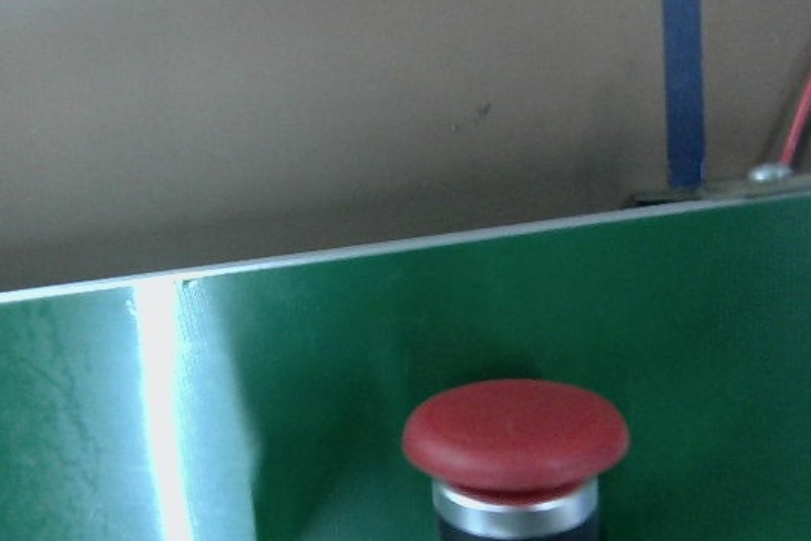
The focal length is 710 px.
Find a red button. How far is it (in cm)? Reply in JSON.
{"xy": [515, 442], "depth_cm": 12.6}
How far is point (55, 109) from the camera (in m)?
0.217
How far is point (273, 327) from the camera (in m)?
0.150
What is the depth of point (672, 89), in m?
0.200
